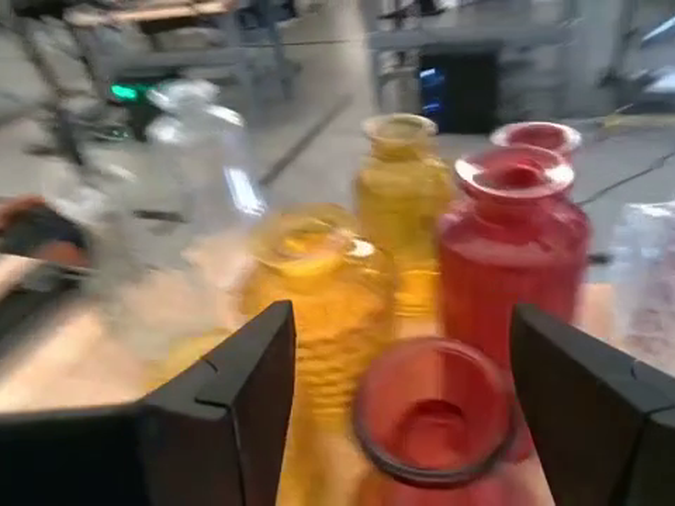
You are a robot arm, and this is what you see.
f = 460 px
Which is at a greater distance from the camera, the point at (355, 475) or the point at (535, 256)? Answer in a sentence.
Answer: I think the point at (355, 475).
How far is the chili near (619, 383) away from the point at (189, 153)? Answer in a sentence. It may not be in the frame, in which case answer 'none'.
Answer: none
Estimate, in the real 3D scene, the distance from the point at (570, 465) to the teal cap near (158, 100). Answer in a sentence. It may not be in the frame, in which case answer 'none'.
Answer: none
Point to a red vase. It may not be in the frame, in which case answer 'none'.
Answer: (431, 420)
